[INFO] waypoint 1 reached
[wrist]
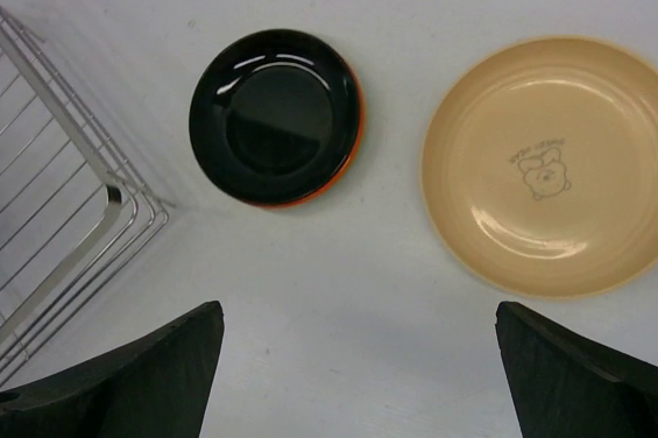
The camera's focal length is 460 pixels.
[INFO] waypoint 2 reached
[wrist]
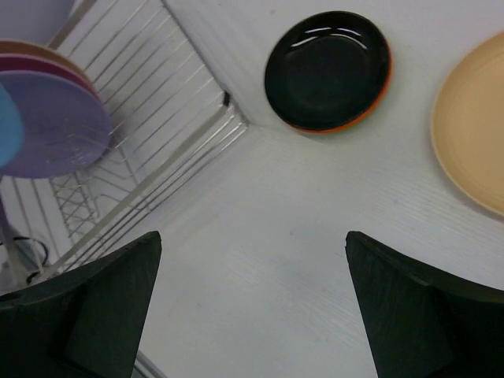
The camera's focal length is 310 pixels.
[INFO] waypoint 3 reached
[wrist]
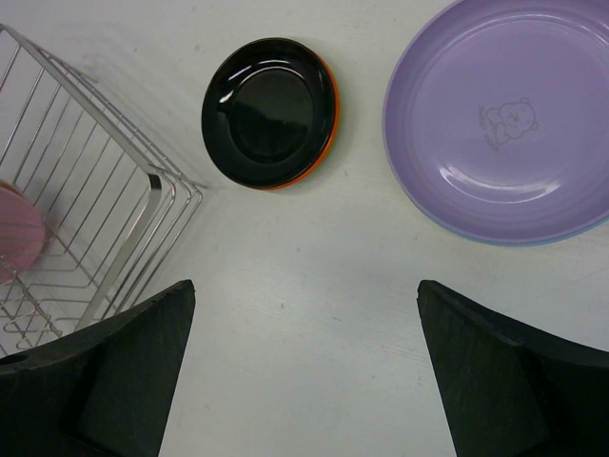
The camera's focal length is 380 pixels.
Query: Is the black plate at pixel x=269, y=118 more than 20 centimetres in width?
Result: Nope.
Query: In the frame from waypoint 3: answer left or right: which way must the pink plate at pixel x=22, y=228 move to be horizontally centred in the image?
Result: Right.
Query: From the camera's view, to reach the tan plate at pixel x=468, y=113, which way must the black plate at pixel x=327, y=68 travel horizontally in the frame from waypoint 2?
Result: Right.
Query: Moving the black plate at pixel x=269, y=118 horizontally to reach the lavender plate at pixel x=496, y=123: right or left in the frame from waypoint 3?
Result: Right.
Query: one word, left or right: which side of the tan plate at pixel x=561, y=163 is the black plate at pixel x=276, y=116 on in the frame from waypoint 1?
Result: Left.
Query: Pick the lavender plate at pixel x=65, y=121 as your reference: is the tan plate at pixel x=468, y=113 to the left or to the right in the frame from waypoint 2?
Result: Right.
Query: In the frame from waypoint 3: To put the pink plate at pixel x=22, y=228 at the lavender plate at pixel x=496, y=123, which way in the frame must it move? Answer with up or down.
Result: Up.
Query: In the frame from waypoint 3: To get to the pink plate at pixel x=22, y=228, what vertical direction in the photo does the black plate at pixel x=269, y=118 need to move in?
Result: Down.
